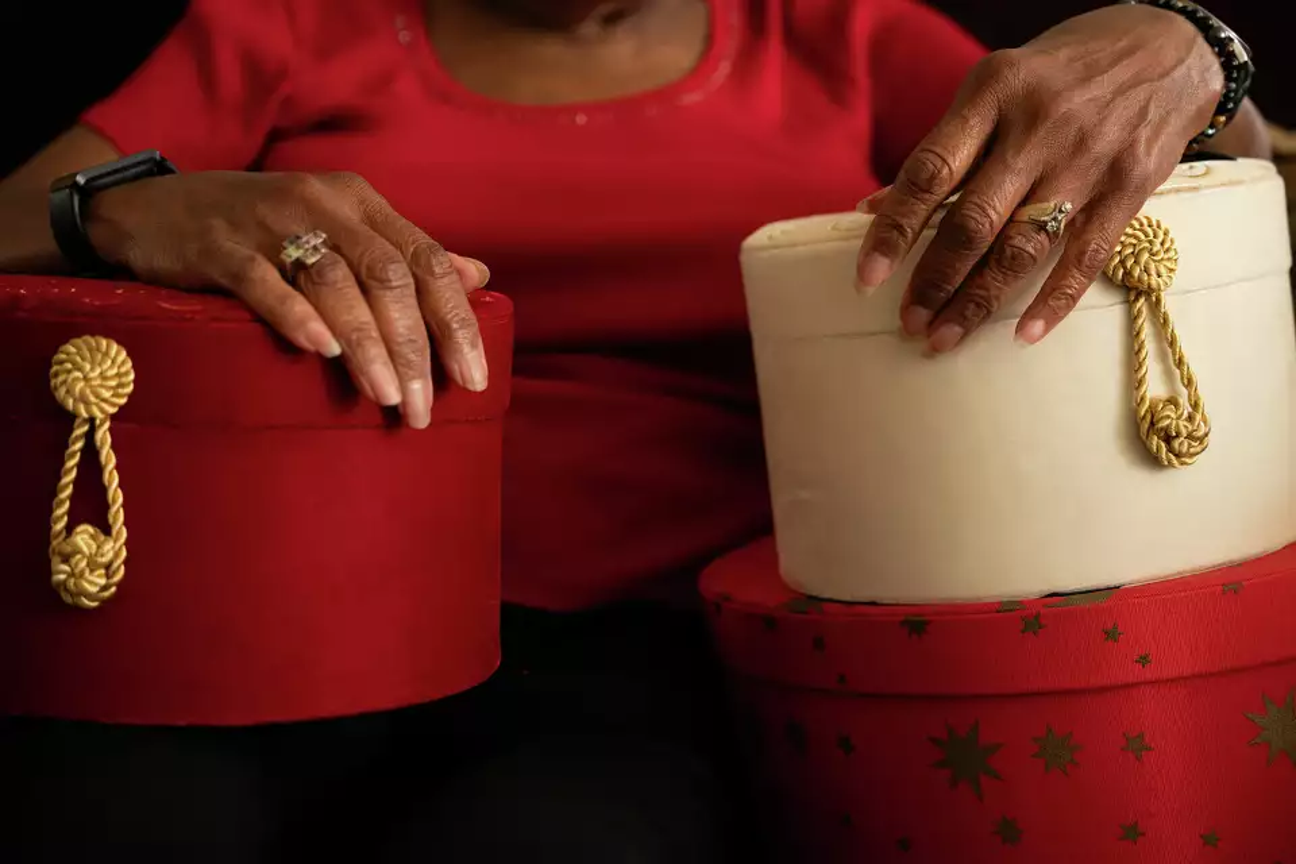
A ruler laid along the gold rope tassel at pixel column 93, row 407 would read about 11.0 centimeters.
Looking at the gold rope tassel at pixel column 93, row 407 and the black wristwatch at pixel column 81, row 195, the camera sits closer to the gold rope tassel.
